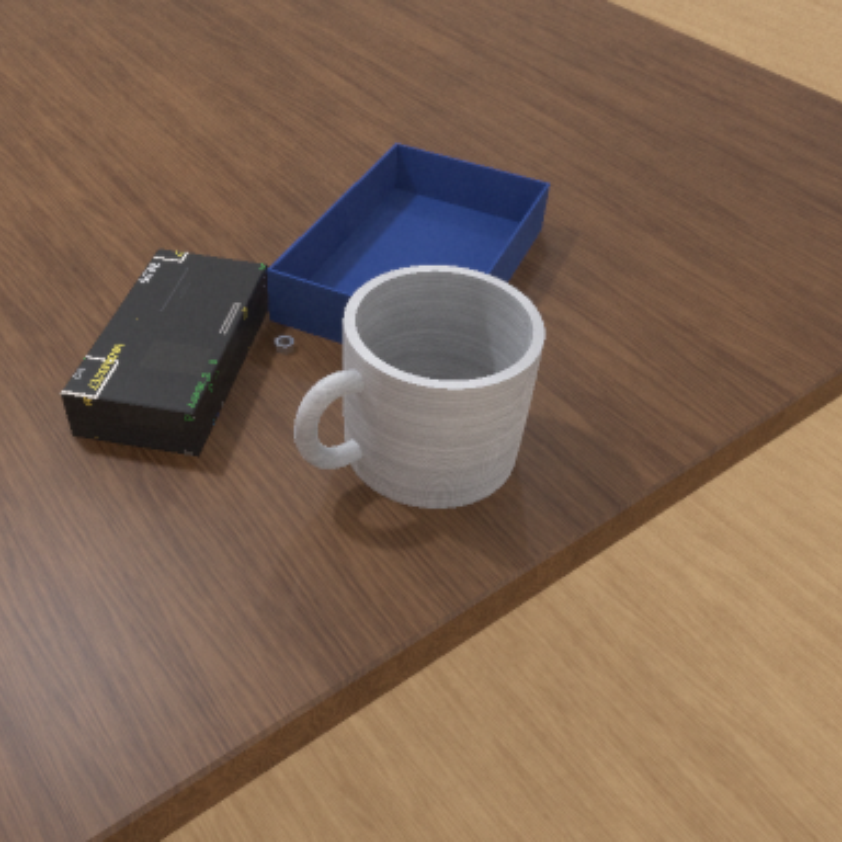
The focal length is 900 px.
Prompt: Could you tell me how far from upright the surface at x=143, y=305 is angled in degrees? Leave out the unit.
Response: 90

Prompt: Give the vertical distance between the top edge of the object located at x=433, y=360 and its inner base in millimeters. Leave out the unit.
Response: 70

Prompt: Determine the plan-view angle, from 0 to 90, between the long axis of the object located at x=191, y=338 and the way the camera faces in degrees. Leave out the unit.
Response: 5

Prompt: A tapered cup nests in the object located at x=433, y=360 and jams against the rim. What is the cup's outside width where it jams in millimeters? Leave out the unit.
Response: 77

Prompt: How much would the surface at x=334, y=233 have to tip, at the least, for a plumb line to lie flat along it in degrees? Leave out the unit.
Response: 1

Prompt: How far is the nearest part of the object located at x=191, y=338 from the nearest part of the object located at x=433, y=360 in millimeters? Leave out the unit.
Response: 53

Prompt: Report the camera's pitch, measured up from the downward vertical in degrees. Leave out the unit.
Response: 47

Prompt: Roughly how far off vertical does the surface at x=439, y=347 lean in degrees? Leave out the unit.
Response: 1

